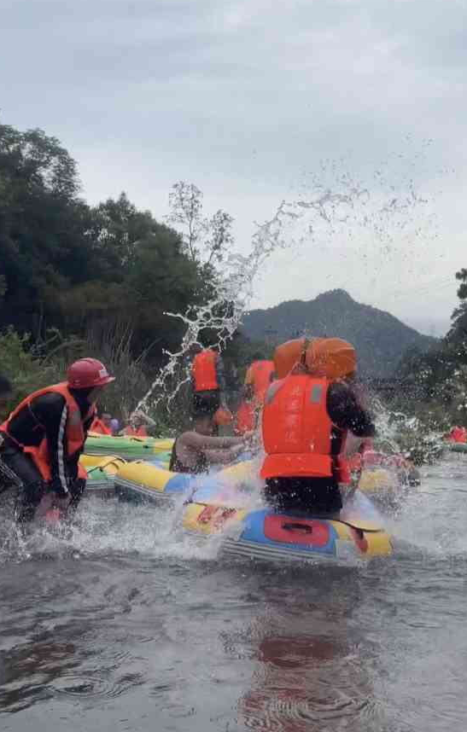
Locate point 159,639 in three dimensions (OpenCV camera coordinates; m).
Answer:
(-0.33, 1.21, 4.25)

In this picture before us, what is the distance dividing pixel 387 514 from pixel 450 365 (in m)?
36.8

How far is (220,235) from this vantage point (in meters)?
24.0

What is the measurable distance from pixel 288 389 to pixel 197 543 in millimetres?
1294

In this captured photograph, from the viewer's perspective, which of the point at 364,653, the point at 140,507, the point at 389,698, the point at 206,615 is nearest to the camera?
the point at 389,698

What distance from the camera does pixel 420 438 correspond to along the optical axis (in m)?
20.4

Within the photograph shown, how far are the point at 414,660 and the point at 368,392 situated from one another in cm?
404

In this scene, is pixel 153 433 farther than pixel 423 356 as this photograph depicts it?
No

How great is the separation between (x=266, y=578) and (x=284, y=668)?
217 centimetres

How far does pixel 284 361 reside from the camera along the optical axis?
6.99m

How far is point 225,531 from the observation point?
6.66 meters

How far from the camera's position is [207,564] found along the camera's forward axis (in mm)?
6367

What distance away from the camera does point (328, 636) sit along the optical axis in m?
4.38

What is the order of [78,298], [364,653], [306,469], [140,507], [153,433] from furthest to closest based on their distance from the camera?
[78,298] > [153,433] > [140,507] > [306,469] > [364,653]

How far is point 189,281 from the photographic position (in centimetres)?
3975

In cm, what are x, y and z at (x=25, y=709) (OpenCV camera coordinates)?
(-71, 116, 324)

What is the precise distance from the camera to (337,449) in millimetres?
6495

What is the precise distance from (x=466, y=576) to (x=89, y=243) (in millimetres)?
37987

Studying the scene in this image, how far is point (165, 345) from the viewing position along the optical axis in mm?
38910

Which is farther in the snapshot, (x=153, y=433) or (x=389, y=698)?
(x=153, y=433)

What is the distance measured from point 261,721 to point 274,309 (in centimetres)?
712

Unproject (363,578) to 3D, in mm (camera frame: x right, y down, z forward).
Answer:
(807, 1320, 5962)

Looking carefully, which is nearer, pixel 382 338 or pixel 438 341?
pixel 382 338
